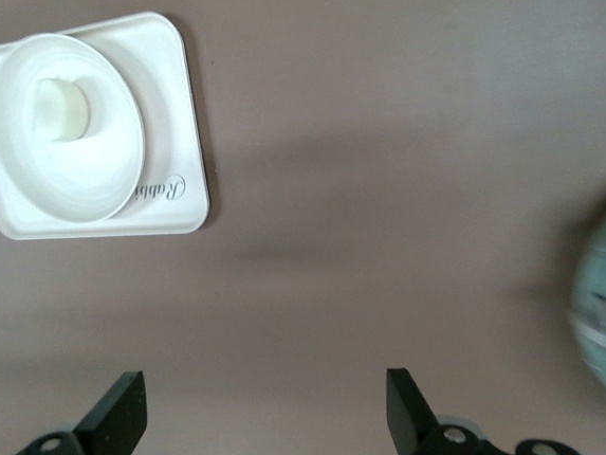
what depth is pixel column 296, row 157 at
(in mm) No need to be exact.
398 mm

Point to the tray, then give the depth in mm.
column 180, row 99, 407 mm

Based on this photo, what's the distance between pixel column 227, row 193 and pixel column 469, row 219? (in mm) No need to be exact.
237 mm

